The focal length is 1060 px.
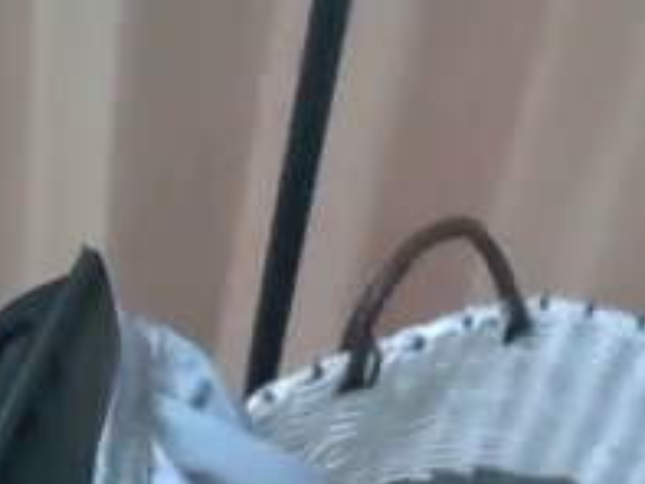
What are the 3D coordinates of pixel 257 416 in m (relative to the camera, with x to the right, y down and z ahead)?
(-0.031, 0.091, 0.550)

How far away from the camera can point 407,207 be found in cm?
85.9

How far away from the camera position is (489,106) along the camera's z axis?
0.811m

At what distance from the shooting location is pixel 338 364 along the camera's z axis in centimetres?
58.9

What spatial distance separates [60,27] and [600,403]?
511 mm

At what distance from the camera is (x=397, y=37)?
0.803 m

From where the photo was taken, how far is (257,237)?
0.931m

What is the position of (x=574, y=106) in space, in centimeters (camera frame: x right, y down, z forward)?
(19.0, -10.0, 79.3)

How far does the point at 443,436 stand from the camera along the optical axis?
0.731 m

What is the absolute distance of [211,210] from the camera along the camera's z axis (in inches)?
36.34

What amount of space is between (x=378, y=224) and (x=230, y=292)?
170mm

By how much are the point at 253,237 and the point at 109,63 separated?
0.192 m

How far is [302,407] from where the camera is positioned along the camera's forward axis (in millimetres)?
581

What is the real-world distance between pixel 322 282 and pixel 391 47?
214mm

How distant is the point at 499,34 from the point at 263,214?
0.255m

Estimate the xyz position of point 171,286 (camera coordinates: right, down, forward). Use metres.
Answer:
(-0.126, 0.040, 0.949)

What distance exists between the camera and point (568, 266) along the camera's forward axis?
0.844 meters

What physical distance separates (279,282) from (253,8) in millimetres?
252
